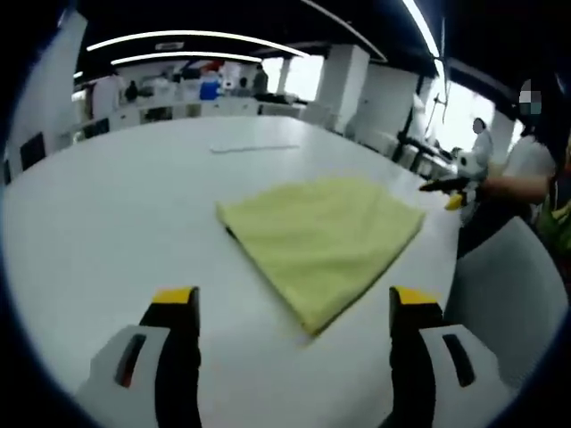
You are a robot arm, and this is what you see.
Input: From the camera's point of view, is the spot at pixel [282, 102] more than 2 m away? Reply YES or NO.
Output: YES.
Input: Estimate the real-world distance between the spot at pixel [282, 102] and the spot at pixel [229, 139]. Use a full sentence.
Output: The direct distance between the spot at pixel [282, 102] and the spot at pixel [229, 139] works out to 2.450 m.
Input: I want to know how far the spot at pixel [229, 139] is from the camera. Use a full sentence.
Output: The distance between the lens and the spot at pixel [229, 139] is 0.566 m.
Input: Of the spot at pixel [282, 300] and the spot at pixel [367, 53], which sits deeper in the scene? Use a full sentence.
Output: Given the spot at pixel [282, 300] and the spot at pixel [367, 53], the farther one from the lens is the spot at pixel [367, 53].
